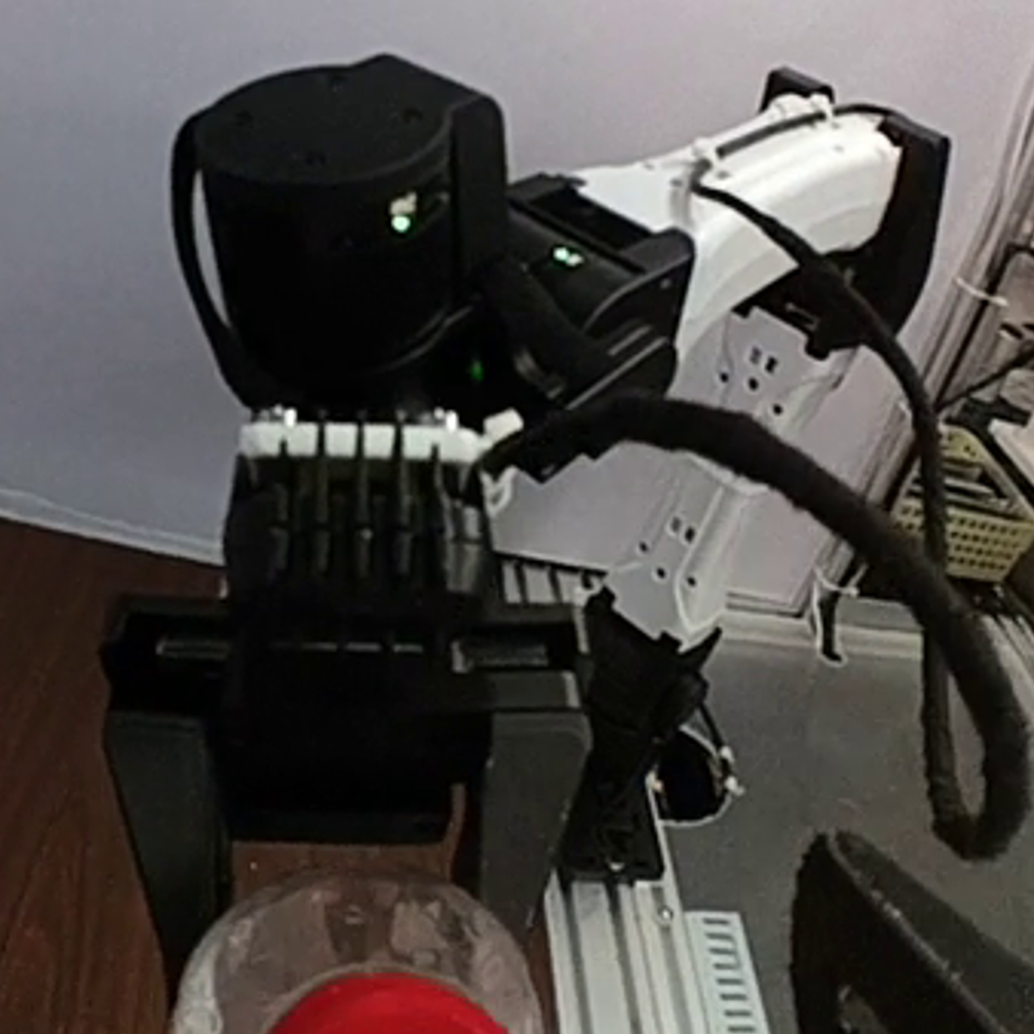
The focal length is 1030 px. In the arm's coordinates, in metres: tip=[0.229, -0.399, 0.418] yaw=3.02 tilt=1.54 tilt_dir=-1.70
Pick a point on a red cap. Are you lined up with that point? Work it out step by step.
Red cap: at (393, 1023)
Spot straight below the gripper: (358, 978)
Gap right in the picture ≈ 0.004 m
Gap up in the picture ≈ -0.006 m
Picture right, in the arm's axes = (cos(yaw), sin(yaw)) = (cos(3.02), sin(3.02)) = (-0.993, 0.121)
Picture up, in the arm's axes = (-sin(yaw), cos(yaw)) = (-0.121, -0.993)
Move = gap right × picture right + gap up × picture up = 0.004 × (-0.993, 0.121) + (-0.006) × (-0.121, -0.993) = (-0.003, 0.006) m
Target = tip + move = (0.229, -0.399) + (-0.003, 0.006) = (0.226, -0.393) m
Distance to move = √((-0.003)² + 0.006²) = 0.007 m
Lined up (within 0.02 m)? 0.007 < 0.02, so yes
